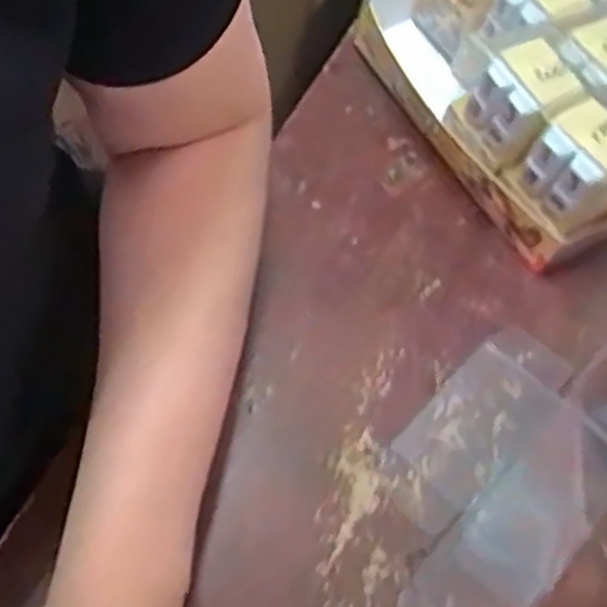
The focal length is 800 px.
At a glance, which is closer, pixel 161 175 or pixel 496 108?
pixel 161 175

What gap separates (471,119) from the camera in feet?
1.540

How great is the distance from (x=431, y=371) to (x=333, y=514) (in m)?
0.095

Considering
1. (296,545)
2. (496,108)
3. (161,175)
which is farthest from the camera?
(496,108)

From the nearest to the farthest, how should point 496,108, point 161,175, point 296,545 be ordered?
1. point 161,175
2. point 296,545
3. point 496,108

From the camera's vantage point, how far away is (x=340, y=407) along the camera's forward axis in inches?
16.69

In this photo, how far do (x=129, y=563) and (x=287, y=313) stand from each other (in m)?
0.174

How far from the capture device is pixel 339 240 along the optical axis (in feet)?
1.533

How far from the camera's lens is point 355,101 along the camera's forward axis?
1.711 ft

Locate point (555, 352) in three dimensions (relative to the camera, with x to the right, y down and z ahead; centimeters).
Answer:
(13.5, 2.6, 45.1)

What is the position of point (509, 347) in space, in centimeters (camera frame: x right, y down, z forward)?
(11.0, 2.3, 44.8)

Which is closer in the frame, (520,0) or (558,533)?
(558,533)

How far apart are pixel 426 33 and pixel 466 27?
0.039 m

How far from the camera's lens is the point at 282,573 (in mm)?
378

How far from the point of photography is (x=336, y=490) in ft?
1.316

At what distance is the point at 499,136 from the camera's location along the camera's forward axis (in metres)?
0.456

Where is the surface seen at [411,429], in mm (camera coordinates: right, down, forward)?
(54, 63, 421)

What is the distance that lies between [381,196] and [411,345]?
95 millimetres

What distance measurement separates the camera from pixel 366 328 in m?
0.447

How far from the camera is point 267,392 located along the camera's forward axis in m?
0.420

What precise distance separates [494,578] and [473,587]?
0.038 feet

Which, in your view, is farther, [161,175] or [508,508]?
[508,508]

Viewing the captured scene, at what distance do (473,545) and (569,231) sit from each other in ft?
0.571
